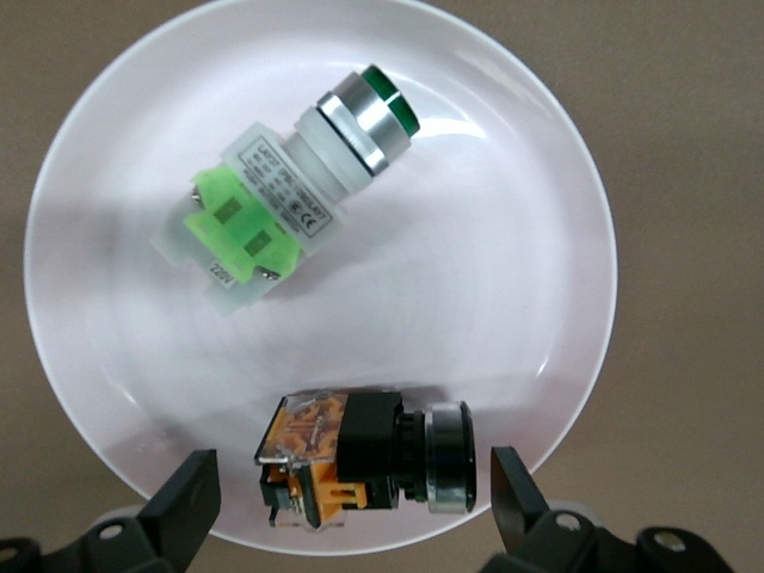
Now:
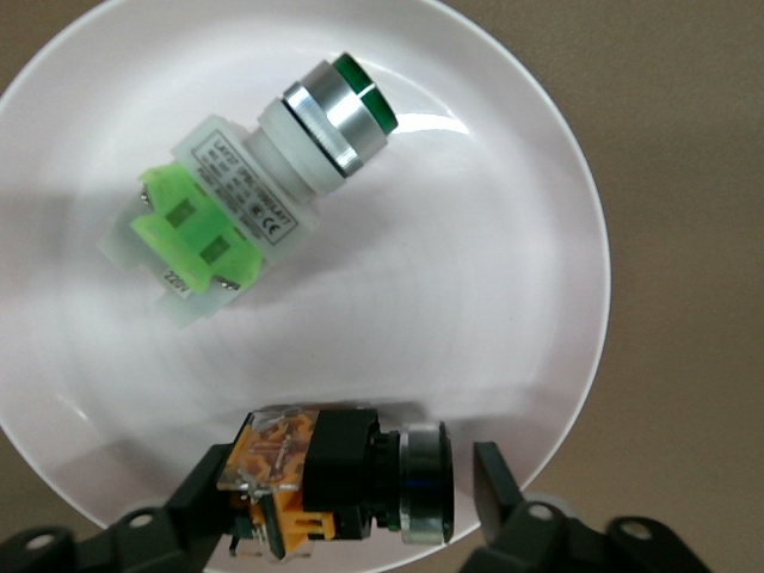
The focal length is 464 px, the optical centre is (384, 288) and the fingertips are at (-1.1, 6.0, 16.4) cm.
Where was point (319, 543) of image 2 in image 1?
[352, 513]
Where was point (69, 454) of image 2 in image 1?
[121, 435]
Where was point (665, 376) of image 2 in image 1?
[670, 363]
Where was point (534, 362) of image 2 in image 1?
[546, 348]
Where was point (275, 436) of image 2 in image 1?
[308, 416]
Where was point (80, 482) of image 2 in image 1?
[131, 461]
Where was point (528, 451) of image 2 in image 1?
[541, 433]
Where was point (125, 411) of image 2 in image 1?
[171, 396]
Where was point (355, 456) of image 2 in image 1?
[383, 432]
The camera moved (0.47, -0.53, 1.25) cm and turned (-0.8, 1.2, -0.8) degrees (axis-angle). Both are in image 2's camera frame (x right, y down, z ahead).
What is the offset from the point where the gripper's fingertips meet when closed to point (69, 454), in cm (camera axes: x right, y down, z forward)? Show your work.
In image 1: (121, 435)
Lens distortion: small
Without the rotation = (121, 435) rotated by (0.8, -1.2, 0.8) degrees = (107, 426)
Parallax in x = 107 - 69 = 38 px
Pixels from centre = 107 - 384 = -277 px
Depth = (focal length × move right - pixels from centre × move ahead) / parallax = (464 × 0.47 - (-277) × 1.25) / 38 = (218.08 - (-346.25)) / 38 = 564.33 / 38 = 14.9 cm
Right of the camera ≈ -10.3 cm
Down from the camera ≈ 5.4 cm
Offset = (right, down, depth) - fingertips = (-10.3, 5.4, 14.9) - (-1.1, 6.0, 16.4) = (-9.2, -0.6, -1.5) cm
If I closed now, would that point be between the fingertips? no
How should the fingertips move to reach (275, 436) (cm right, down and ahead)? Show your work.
In image 1: (308, 416)
Lens distortion: small
Without the rotation = (308, 416) rotated by (0.8, -1.2, 0.8) degrees = (297, 408)
Parallax in y = 408 - 436 = -28 px
Pixels from centre = 408 - 288 = 120 px
Depth = (focal length × move down - pixels from centre × move ahead) / parallax = (464 × (-0.53) - 120 × 1.25) / (-28) = (-245.92 - 150) / (-28) = -395.92 / (-28) = 14.1 cm
Right of the camera = (x - centre x) × depth / focal length = (275 - 384) × 14.1 / 464 = -3.3 cm
Down from the camera = (y - centre y) × depth / focal length = (436 - 288) × 14.1 / 464 = 4.5 cm
Offset = (right, down, depth) - fingertips = (-3.3, 4.5, 14.1) - (-1.1, 6.0, 16.4) = (-2.2, -1.5, -2.3) cm
If I closed now, would that point be between the fingertips? maybe
